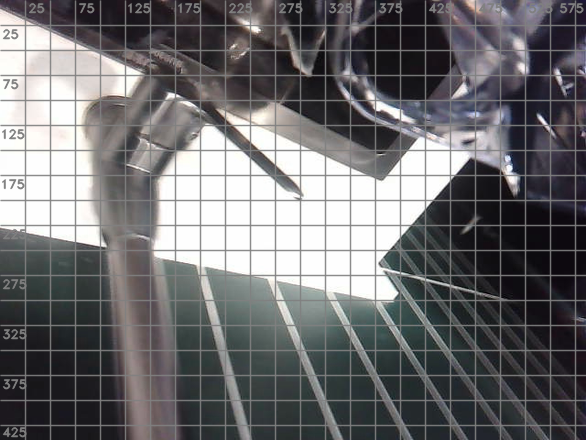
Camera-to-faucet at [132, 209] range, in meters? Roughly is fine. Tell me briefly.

About 0.22 meters.

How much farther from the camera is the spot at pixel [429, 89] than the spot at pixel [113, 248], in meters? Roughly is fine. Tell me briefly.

About 0.20 meters.

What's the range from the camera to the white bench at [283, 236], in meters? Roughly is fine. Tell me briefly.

0.45 meters, roughly.

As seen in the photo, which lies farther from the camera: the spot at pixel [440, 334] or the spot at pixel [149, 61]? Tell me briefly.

The spot at pixel [440, 334].

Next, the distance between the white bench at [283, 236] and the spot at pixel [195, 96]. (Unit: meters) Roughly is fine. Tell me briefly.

Best guess: 0.24 meters.

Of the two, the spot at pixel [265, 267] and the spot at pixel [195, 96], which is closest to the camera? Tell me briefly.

Pretty sure it's the spot at pixel [195, 96].

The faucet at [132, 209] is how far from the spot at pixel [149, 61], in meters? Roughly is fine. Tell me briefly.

Just about 0.13 meters.

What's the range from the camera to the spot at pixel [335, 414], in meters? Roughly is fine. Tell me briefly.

Somewhere near 0.32 meters.

